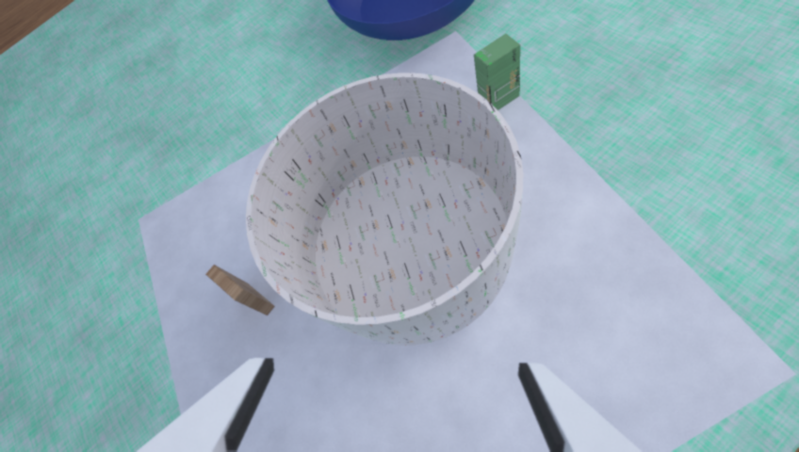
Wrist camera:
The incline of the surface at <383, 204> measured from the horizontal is 0°.
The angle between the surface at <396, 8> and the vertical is 90°.
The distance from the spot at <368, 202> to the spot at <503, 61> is 6.7 inches.
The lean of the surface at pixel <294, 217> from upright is 4°.
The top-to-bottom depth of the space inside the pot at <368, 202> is 3.8 inches.
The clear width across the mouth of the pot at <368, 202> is 7.2 inches.
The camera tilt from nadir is 29°.
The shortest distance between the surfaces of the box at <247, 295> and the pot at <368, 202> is 1.5 inches.
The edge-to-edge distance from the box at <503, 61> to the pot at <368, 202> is 2.2 inches.
